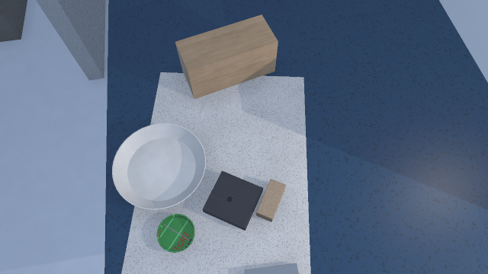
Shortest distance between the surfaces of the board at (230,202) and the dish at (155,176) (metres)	0.021 meters
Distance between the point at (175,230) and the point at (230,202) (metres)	0.091 meters
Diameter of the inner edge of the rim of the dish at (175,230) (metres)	0.052 meters
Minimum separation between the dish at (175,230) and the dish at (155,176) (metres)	0.014 meters
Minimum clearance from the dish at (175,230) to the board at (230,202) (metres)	0.022 meters
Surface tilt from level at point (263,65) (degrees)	90 degrees
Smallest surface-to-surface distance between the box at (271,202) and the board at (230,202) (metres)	0.005 meters
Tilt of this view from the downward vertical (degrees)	27 degrees
